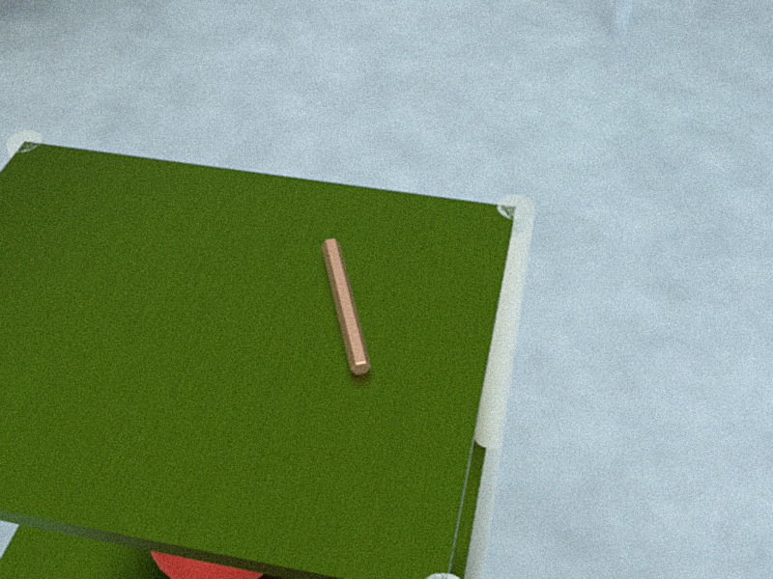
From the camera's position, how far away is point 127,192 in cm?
51.2

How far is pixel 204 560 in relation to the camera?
367 mm

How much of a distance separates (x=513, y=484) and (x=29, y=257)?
53.5cm

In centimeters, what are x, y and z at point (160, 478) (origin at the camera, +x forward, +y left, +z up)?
(38.5, 9.2, -7.7)

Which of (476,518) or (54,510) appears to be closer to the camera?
(54,510)

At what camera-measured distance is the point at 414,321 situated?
0.444 meters

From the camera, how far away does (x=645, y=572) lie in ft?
2.662

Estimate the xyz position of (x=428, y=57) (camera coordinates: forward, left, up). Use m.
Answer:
(1.384, -0.062, 0.342)

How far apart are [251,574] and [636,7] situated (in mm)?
1216

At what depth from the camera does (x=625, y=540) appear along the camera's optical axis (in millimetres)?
833

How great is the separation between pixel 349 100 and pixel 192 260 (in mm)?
871

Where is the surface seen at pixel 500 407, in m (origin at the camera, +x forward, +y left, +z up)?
(0.612, -0.074, -0.077)

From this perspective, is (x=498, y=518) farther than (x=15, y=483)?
Yes

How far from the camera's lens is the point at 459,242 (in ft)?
1.581

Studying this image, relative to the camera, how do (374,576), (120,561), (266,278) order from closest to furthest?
(374,576) → (266,278) → (120,561)

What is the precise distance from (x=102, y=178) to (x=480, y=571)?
0.452 meters

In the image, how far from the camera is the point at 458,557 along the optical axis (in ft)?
1.922

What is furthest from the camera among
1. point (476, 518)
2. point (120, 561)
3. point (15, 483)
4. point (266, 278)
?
point (476, 518)

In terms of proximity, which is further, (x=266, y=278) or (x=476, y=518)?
(x=476, y=518)

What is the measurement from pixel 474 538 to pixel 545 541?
12.8 centimetres

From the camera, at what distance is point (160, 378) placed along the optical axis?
1.381ft

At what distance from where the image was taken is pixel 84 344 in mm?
435

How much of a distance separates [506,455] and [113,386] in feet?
1.789
